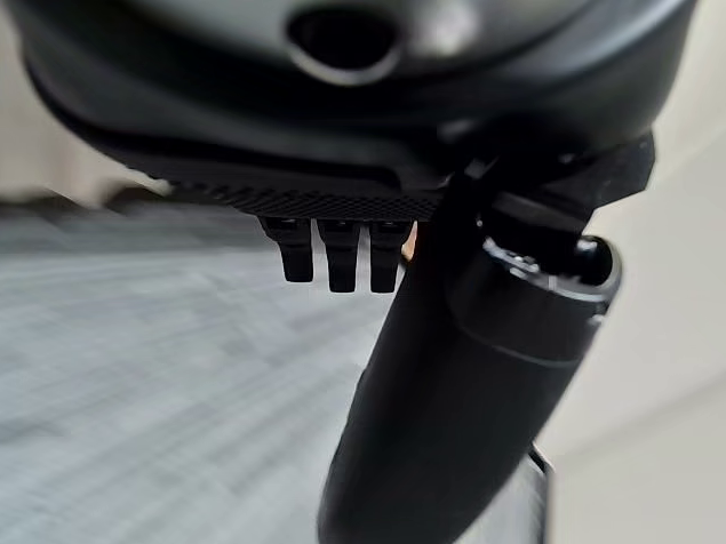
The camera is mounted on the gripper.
| farther of the spot at pixel (x=272, y=357) and the spot at pixel (x=351, y=178) | the spot at pixel (x=272, y=357) |
| measured depth of the spot at pixel (x=509, y=408) | 5.9 centimetres |
| distance from camera to the spot at pixel (x=399, y=357) | 6.9 centimetres |
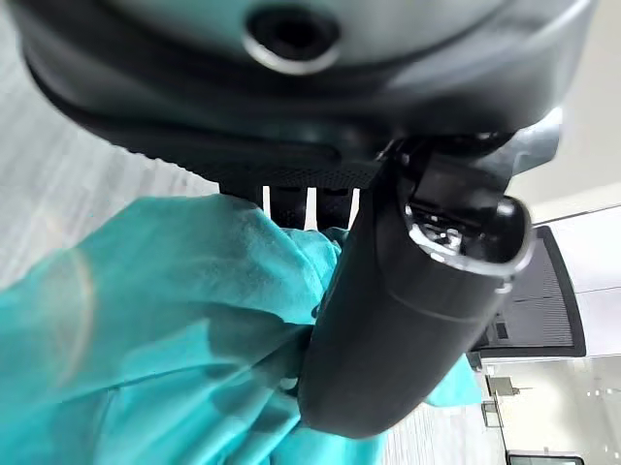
| farther of the spot at pixel (x=190, y=320) and the spot at pixel (x=82, y=218) | the spot at pixel (x=82, y=218) |
| measured depth of the spot at pixel (x=403, y=383) | 7.6 centimetres |
| distance from camera to the spot at pixel (x=29, y=94) | 63.4 centimetres |
